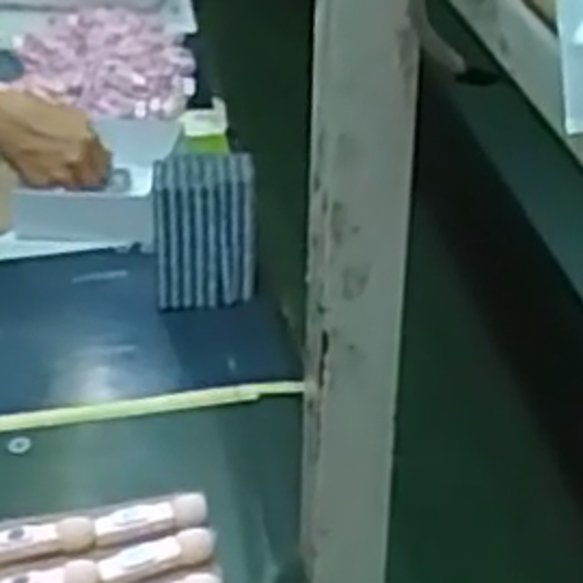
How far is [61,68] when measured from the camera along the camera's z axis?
4.776 ft

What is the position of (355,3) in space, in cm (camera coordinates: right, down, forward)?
(2.7, -12.3, 55.8)

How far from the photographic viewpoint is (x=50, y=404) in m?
0.981

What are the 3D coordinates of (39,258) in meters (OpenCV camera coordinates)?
(-0.220, -0.030, 1.164)

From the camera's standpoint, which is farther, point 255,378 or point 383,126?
point 255,378

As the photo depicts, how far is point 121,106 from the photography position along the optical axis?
1.365m

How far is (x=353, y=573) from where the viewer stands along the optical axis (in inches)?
28.39

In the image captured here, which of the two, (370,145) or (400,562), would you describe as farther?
(400,562)

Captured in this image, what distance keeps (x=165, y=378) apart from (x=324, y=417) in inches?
13.59

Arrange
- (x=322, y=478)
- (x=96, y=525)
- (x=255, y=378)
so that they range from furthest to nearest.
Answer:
(x=255, y=378) → (x=96, y=525) → (x=322, y=478)

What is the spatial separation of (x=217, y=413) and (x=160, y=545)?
0.672 ft

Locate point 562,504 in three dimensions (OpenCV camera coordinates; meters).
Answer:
(0.182, 0.143, 0.895)

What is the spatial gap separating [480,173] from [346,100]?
0.566m

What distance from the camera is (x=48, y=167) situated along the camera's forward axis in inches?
45.31

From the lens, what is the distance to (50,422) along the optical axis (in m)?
0.974

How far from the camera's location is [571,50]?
359mm

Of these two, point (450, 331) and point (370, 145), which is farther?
point (450, 331)

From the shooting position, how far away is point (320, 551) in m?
0.710

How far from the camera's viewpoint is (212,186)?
1.025 m

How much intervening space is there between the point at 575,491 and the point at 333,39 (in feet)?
1.471

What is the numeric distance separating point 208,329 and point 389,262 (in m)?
0.454

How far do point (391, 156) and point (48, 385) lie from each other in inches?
19.27

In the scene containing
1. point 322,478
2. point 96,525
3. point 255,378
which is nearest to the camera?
point 322,478
